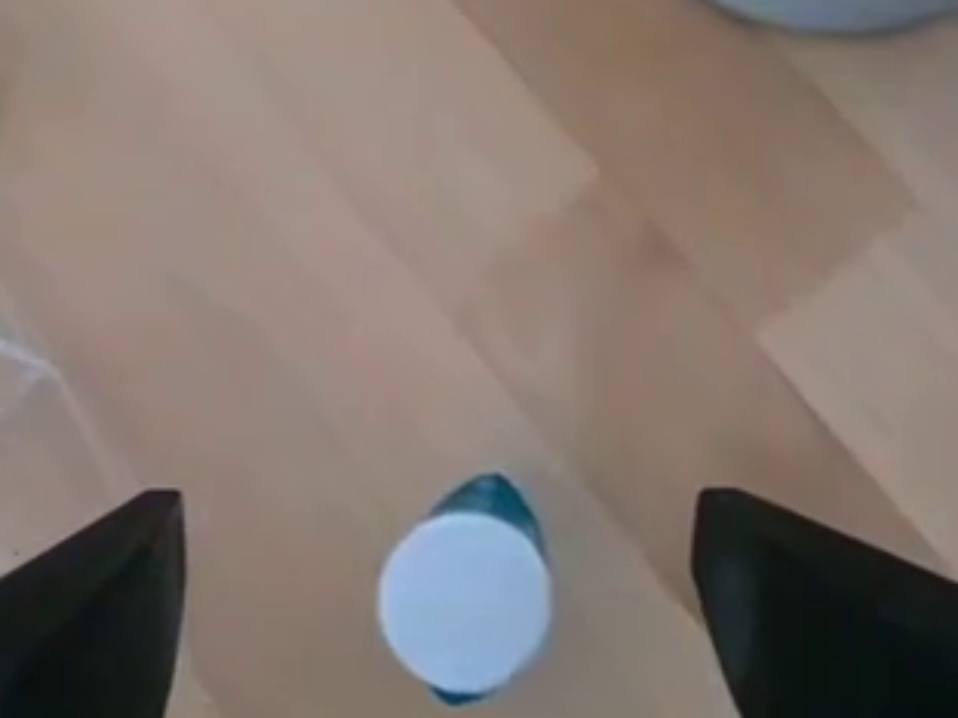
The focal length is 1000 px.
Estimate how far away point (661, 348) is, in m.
0.218
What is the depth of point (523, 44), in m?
0.231
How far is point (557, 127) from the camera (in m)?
0.227
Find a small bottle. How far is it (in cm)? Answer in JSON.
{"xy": [462, 599], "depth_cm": 12.7}
